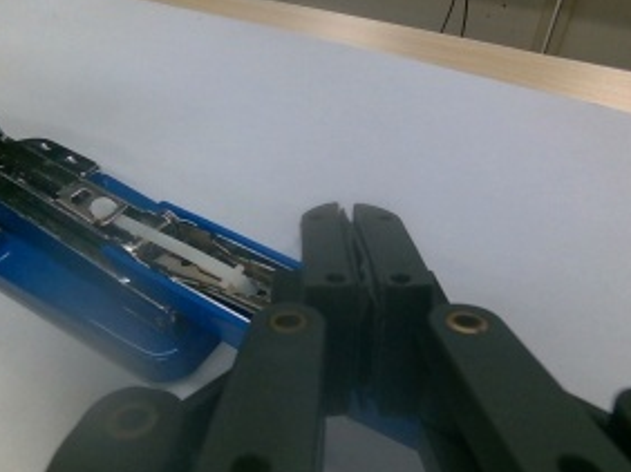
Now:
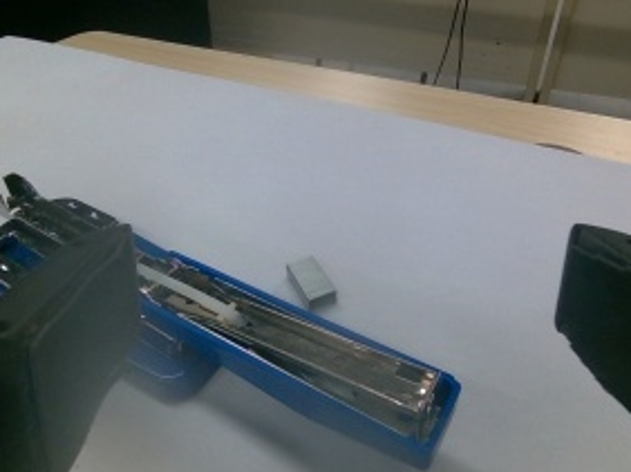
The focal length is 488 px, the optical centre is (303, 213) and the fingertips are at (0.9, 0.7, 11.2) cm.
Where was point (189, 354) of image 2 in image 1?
[183, 327]
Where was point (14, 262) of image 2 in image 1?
out of view
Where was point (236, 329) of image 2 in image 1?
[243, 298]
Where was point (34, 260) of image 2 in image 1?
out of view
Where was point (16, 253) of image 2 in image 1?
out of view
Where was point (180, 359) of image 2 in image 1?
[173, 332]
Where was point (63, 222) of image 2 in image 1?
[33, 167]
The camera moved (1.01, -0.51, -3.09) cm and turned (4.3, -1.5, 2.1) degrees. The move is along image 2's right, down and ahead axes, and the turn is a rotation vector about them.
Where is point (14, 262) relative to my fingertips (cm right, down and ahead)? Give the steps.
In image 1: out of view, so can't triangulate
Depth by eye ≈ 20.7 cm
Right of the camera = (x − centre x) × depth / focal length = (14 − 303) × 20.7 / 488 = -12.3 cm
Down from the camera = (y − centre y) × depth / focal length = (262 − 213) × 20.7 / 488 = 2.1 cm
Offset = (right, down, depth) − fingertips = (-12.3, 2.1, 20.7) − (0.9, 0.7, 11.2) = (-13.2, 1.4, 9.5) cm
Would closing now pinch that exact spot? no
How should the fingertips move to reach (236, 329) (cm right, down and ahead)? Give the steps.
In image 1: (243, 298)
Lens distortion: small
With the camera's turn undone = (243, 298) rotated by (-4.3, 1.5, -2.1) degrees = (259, 338)
Parallax in x = 259 − 236 = 23 px
Pixels from centre = 259 − 303 = -44 px
Depth = (focal length × move right − pixels from centre × move ahead) / parallax = (488 × 1.01 − (-44) × (-3.09)) / 23 = (492.88 − 135.96) / 23 = 356.92 / 23 = 15.5 cm
Right of the camera = (x − centre x) × depth / focal length = (236 − 303) × 15.5 / 488 = -2.1 cm
Down from the camera = (y − centre y) × depth / focal length = (329 − 213) × 15.5 / 488 = 3.7 cm
Offset = (right, down, depth) − fingertips = (-2.1, 3.7, 15.5) − (0.9, 0.7, 11.2) = (-3.0, 3.0, 4.3) cm
Would closing now pinch that exact spot? no
